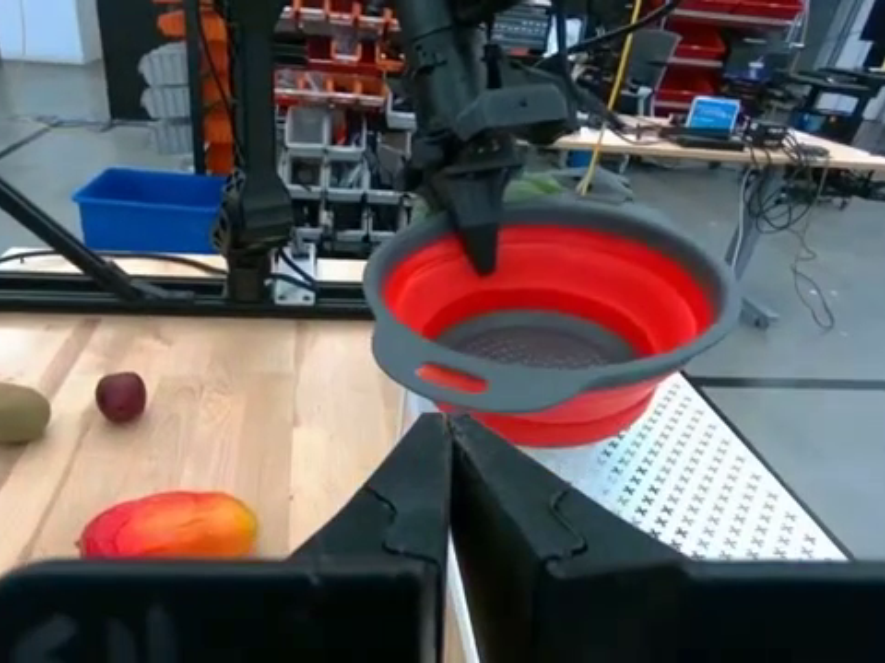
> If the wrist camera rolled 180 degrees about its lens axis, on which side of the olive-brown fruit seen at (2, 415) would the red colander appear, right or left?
left
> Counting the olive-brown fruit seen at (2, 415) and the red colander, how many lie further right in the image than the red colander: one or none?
none
